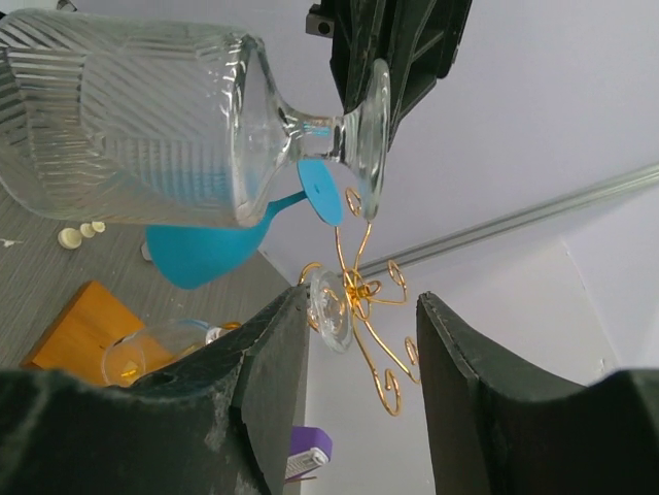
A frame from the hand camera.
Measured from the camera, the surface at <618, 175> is 884mm away.
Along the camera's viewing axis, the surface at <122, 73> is 129mm out.
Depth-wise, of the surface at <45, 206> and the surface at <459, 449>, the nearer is the surface at <459, 449>.
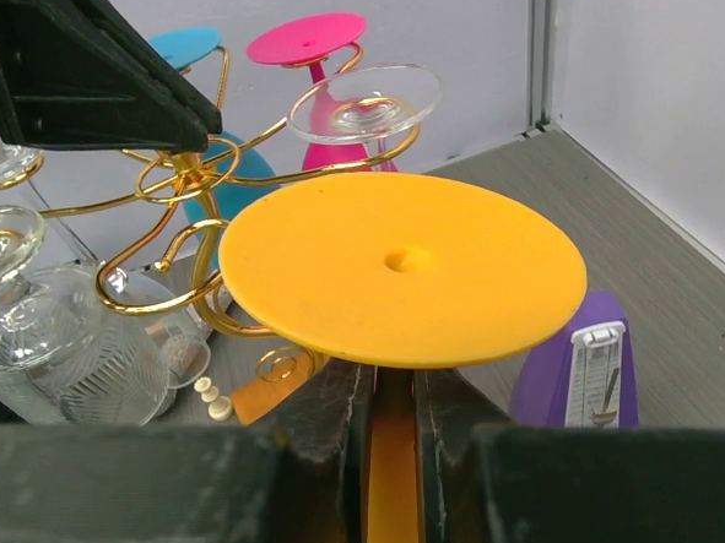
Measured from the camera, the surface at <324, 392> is 96mm away.
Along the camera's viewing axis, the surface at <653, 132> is 622mm out.
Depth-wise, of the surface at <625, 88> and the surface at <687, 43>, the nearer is the surface at <687, 43>.
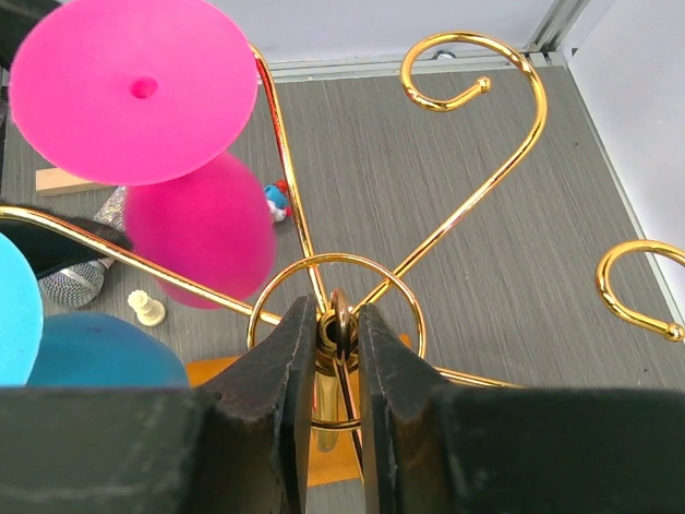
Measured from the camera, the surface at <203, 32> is 162mm away.
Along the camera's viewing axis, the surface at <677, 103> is 510mm out.
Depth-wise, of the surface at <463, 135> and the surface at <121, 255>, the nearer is the surface at <121, 255>.
